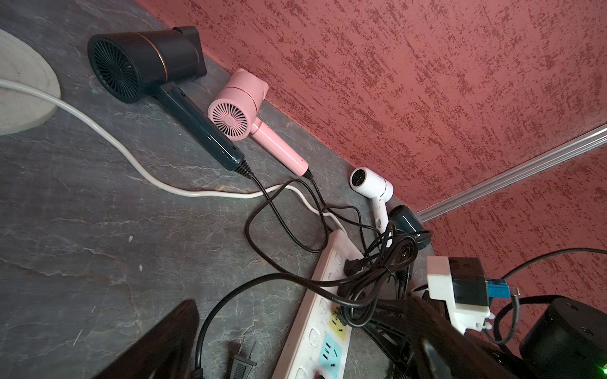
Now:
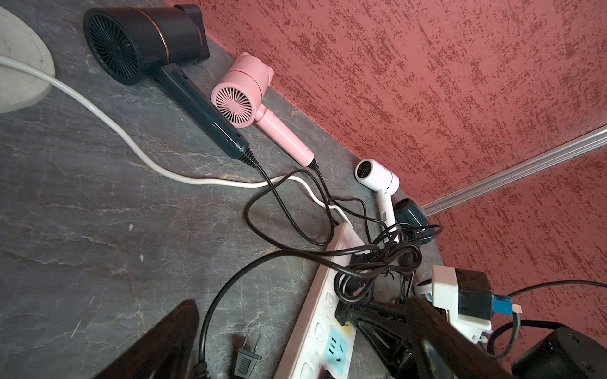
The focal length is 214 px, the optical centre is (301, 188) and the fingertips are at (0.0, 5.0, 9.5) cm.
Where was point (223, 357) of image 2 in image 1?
[219, 364]
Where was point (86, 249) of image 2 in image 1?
[88, 261]
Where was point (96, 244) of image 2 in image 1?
[97, 255]
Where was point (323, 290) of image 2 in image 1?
[317, 297]
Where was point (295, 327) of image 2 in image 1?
[289, 333]
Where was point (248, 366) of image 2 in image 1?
[243, 373]
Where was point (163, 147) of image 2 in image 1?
[161, 162]
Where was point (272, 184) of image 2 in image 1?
[268, 194]
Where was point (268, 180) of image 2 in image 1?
[264, 190]
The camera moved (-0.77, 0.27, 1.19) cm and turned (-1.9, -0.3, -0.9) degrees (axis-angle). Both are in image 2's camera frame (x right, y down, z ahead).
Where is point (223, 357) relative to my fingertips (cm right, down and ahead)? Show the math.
Match in image 1: (219, 364)
Lens distortion: small
With the camera's turn undone = (219, 364) rotated by (1.9, 0.3, 0.9) degrees = (220, 351)
Parallax in y = 351 − 357 = -6 px, too small to triangulate
Depth ≈ 20.5 cm
Right of the camera ≈ -7.5 cm
Down from the camera ≈ 15.3 cm
From the fingertips = (right, down, depth) − fingertips = (-7.5, 15.3, 20.5) − (0.0, 5.0, 9.5) = (-7.5, 10.3, 11.0) cm
Between the fingers? no
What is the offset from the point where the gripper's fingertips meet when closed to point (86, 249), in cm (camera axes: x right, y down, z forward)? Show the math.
Match in image 1: (88, 261)
Lens distortion: small
With the camera's turn undone = (88, 261) rotated by (1.9, 0.3, 0.9) degrees = (91, 250)
Parallax in x = 91 − 86 = 5 px, too small to triangulate
Depth ≈ 17.4 cm
Right of the camera ≈ -17.6 cm
Down from the camera ≈ 4.7 cm
From the fingertips = (right, down, depth) − fingertips = (-17.6, 4.7, 17.4) − (0.0, 5.0, 9.5) = (-17.6, -0.3, 7.9) cm
Between the fingers? no
